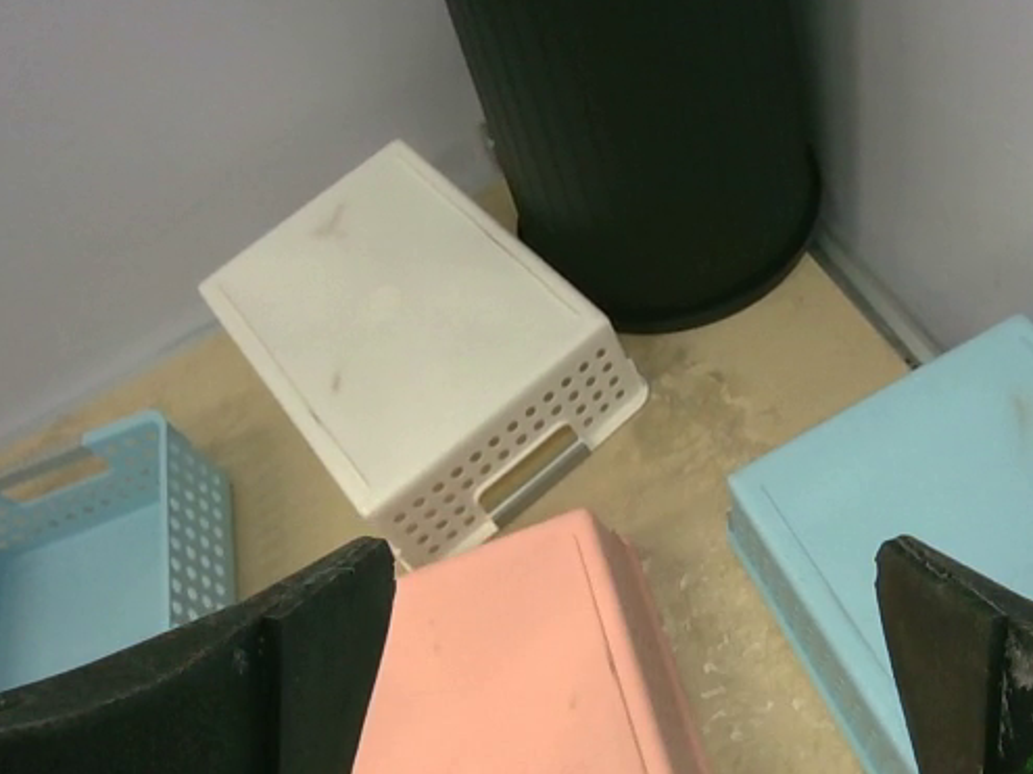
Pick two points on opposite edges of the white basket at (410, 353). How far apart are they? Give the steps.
Physical span ≈ 18.8 cm
Edge pixels: (306, 439), (543, 263)
Span in the image = √((543 − 306)² + (439 − 263)²) = 295 px
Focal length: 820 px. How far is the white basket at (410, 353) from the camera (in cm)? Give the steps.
Distance from the camera = focal length × physical span / span in the image = 820 × 18.8 / 295 = 52.3 cm
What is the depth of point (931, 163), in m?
0.470
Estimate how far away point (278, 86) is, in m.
0.600
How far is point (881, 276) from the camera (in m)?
0.582
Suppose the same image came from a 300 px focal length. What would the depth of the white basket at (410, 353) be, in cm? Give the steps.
Distance from the camera = focal length × physical span / span in the image = 300 × 18.8 / 295 = 19.1 cm
